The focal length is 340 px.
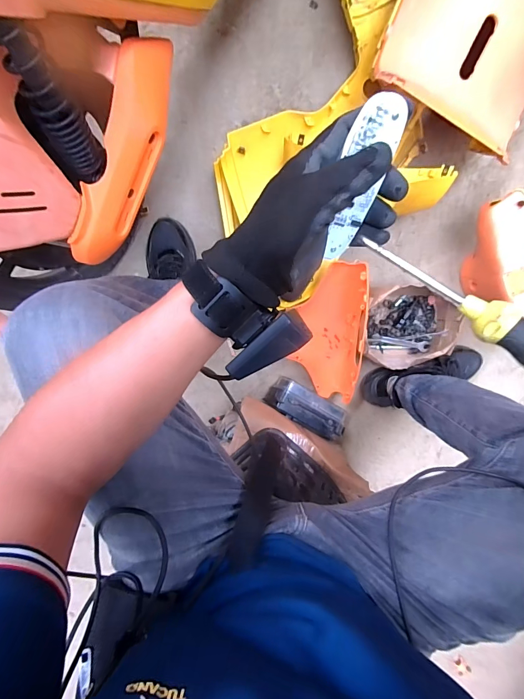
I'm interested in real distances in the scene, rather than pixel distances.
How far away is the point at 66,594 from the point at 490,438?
1.660 ft

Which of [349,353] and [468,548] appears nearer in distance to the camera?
[468,548]

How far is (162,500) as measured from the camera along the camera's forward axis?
1.118ft

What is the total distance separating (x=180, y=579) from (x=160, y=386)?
0.24 m

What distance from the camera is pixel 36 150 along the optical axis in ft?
1.28

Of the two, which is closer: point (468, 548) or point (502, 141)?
point (468, 548)

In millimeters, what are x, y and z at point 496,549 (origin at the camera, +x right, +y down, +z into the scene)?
(242, 206, 355)

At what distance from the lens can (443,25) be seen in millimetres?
578

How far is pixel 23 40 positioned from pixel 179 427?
0.39m

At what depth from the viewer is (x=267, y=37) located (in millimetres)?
686

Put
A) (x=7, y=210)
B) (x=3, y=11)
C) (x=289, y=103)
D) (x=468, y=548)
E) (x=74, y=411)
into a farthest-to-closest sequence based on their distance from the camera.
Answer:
(x=289, y=103), (x=7, y=210), (x=468, y=548), (x=3, y=11), (x=74, y=411)

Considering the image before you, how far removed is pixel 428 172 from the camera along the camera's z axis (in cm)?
66.8

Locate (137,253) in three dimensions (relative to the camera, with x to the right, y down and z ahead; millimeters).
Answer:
(-274, -212, 759)

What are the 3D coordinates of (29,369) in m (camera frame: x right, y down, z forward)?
(-0.191, 0.017, 0.281)

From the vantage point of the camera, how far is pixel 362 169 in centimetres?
21.7

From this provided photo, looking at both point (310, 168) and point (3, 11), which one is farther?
point (3, 11)

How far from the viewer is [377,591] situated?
371 mm

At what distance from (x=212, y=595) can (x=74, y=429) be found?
21.4 cm

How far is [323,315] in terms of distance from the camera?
74.9cm

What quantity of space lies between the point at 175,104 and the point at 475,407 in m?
0.79

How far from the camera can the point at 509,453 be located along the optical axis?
41.5cm

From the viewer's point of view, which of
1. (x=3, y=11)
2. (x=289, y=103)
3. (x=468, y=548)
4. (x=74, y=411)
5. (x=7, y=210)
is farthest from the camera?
(x=289, y=103)

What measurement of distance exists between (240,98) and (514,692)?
65.24 inches
